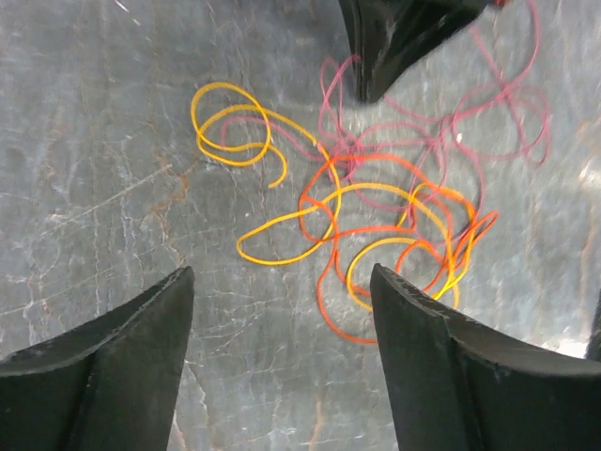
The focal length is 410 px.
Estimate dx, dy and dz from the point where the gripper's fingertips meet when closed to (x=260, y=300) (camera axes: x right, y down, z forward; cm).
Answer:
(-1.9, 2.9, 11.5)

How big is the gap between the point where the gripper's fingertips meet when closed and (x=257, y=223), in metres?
0.117

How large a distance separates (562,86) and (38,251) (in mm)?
363

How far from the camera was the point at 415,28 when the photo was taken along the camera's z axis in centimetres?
20.4

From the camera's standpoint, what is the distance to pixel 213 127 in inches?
10.08

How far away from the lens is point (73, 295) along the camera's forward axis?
0.826 ft

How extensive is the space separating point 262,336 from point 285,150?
4.83 inches

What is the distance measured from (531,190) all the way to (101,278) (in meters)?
0.292

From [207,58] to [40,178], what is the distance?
0.422 ft

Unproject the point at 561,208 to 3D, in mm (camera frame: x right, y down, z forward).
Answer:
(180, -12, 283)

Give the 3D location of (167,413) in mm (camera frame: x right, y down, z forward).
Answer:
(-38, 54, 114)

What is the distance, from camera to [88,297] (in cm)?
25.3

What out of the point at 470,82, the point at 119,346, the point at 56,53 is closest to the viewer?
the point at 119,346

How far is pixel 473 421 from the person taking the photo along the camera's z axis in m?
0.071

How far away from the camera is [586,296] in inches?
11.34

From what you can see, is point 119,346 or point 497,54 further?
point 497,54

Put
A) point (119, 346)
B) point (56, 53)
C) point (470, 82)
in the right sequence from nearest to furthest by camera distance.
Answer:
point (119, 346), point (56, 53), point (470, 82)

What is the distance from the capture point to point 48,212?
24.8 cm

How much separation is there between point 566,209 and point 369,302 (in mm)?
152

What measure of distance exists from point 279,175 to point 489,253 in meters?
0.153

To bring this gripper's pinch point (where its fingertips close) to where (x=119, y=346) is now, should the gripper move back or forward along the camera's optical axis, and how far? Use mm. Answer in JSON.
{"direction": "back", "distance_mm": 68}

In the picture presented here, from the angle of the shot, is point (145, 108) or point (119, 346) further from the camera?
point (145, 108)

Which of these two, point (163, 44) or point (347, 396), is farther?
point (347, 396)

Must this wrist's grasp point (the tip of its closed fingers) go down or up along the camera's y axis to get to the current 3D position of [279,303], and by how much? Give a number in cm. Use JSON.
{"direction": "down", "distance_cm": 3.2}

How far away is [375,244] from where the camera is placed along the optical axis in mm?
269

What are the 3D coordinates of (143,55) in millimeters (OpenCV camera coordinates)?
(-99, -106, 250)

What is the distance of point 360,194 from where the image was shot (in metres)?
0.268
